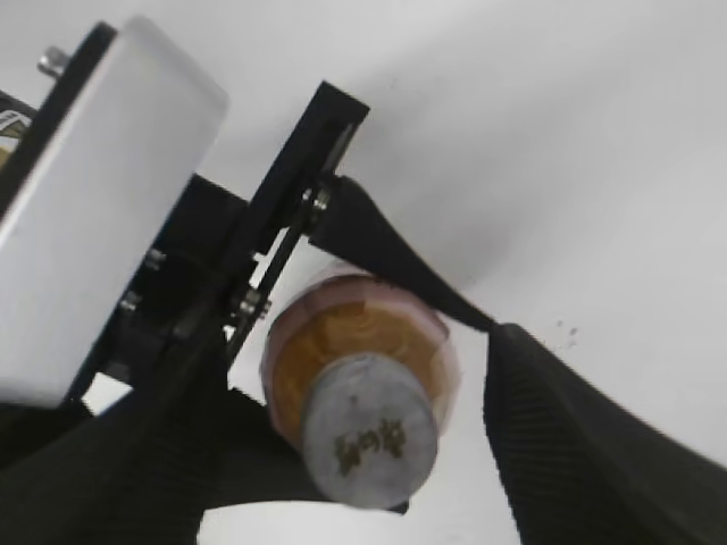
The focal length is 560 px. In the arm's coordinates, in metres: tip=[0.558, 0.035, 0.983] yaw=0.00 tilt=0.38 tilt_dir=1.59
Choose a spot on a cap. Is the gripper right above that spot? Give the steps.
Cap: at (372, 444)
Where the gripper would land: (360, 369)
Gap right in the image ≈ 0.002 m
Gap up in the image ≈ -0.014 m
Image right, in the arm's axes = (cos(yaw), sin(yaw)) = (cos(0.00), sin(0.00)) = (1.000, 0.000)
Image up, in the arm's axes = (-sin(yaw), cos(yaw)) = (0.000, 1.000)
Move = gap right × image right + gap up × image up = 0.002 × (1.000, 0.000) + (-0.014) × (0.000, 1.000) = (0.002, -0.014) m
Target = tip + move = (0.558, 0.035) + (0.002, -0.014) = (0.560, 0.021) m
Length of the move = √(0.002² + (-0.014)²) = 0.014 m
Lined up (within 0.02 m)? 0.014 < 0.02, so yes
